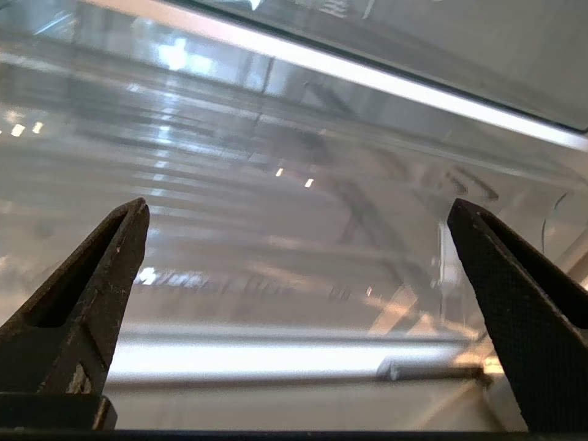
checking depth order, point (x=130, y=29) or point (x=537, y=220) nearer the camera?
Point (x=130, y=29).
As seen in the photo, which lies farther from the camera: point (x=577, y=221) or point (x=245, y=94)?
Point (x=577, y=221).
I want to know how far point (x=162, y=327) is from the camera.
9.2 inches.
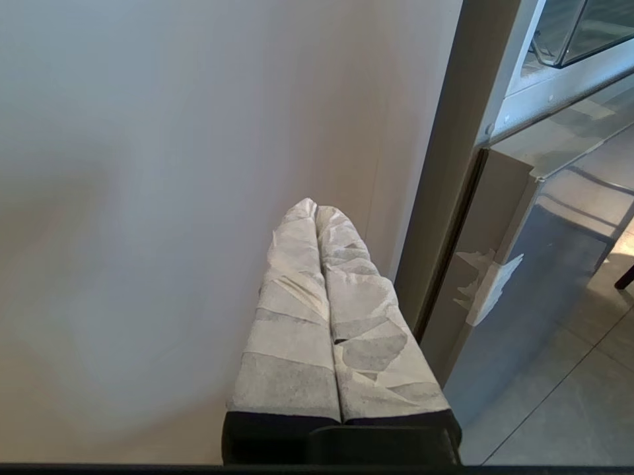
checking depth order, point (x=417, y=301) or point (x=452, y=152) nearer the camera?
Point (x=452, y=152).
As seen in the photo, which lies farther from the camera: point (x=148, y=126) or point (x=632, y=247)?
Point (x=632, y=247).
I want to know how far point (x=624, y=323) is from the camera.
48.8 inches.
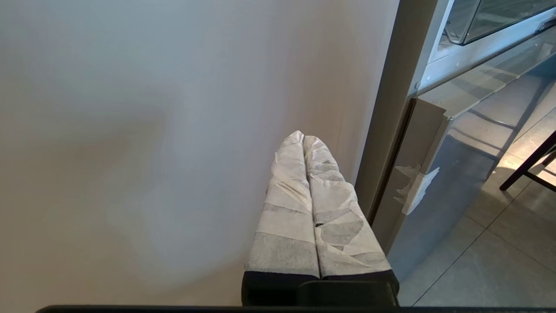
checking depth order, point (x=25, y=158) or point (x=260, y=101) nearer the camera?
Point (x=25, y=158).
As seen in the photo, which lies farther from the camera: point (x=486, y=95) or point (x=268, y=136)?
Point (x=486, y=95).
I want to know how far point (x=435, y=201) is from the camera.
22.3 inches.
